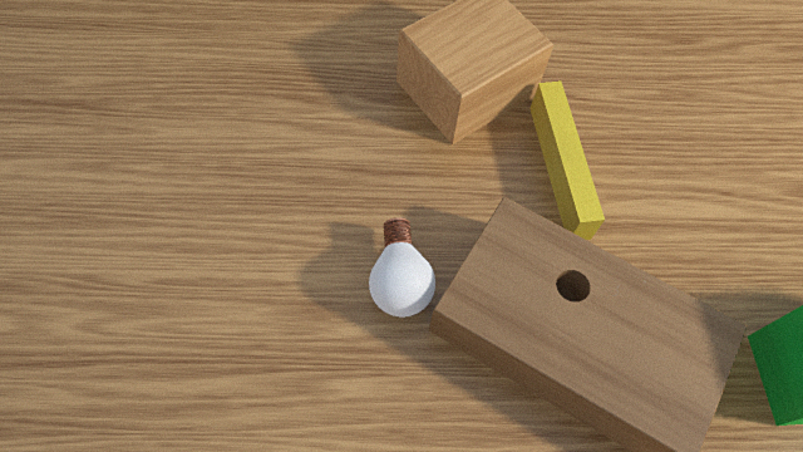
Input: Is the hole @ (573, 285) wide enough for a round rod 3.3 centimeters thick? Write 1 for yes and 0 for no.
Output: 0
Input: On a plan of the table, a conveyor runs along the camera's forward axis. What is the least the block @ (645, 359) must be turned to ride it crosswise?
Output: 31 degrees
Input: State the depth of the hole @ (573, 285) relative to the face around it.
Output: 2.3 centimeters
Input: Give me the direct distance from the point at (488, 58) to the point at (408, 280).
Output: 12.8 centimeters
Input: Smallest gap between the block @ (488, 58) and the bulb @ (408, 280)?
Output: 6.3 centimeters
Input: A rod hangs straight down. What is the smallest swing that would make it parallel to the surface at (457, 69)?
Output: 90 degrees
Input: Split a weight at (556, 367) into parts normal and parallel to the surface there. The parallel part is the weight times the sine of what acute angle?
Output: 0 degrees
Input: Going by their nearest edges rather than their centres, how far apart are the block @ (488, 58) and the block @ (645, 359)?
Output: 5.4 centimeters
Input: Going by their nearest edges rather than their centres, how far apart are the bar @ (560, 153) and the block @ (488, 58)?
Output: 0.5 centimeters
